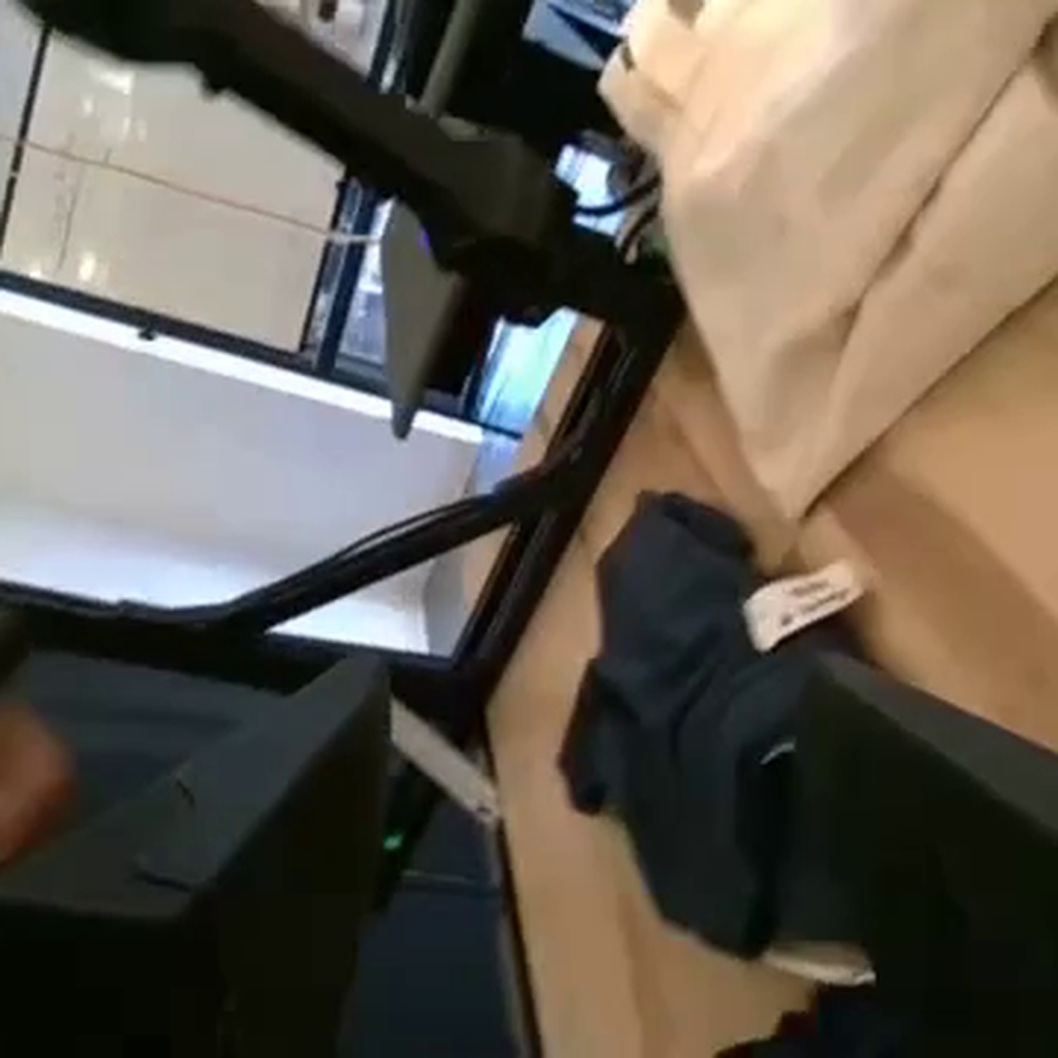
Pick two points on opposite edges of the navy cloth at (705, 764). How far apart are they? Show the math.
Physical size ≈ 20.9 cm
Endpoints: (705, 506), (705, 938)
Size in the image = 938 − 506 = 432 px
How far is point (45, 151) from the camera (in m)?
2.720
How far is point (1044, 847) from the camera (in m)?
0.064
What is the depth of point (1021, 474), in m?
0.337
